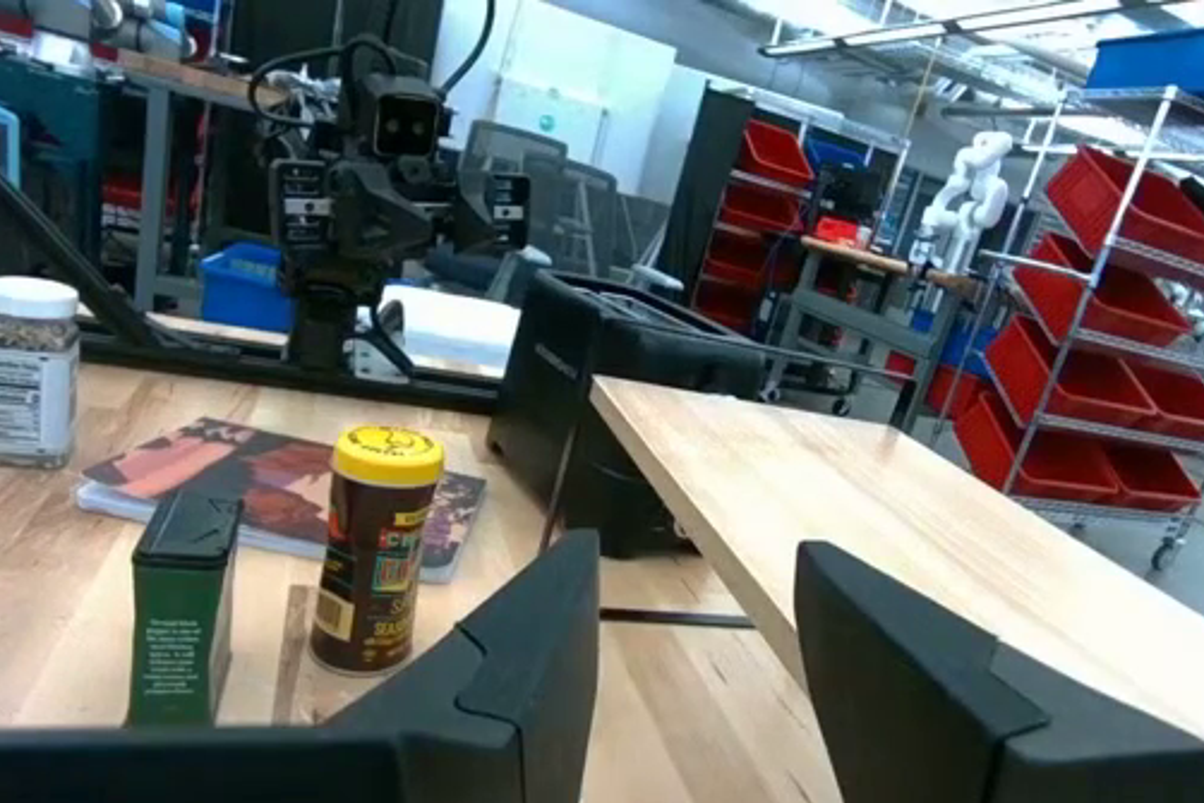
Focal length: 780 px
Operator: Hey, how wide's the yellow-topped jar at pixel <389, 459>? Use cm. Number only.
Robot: 4.1
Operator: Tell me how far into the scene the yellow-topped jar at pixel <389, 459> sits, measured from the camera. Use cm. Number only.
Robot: 33.5
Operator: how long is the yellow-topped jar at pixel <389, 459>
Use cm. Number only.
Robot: 11.7
